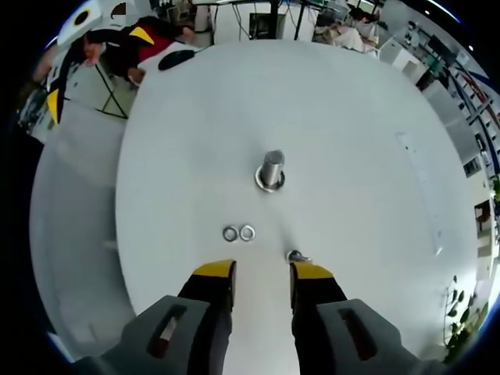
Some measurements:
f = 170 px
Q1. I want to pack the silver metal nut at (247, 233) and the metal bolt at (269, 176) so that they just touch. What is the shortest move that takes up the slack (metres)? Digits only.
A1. 0.044

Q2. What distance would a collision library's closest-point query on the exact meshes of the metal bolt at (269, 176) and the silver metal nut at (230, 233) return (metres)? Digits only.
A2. 0.056

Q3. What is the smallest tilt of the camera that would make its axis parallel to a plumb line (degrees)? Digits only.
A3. 19

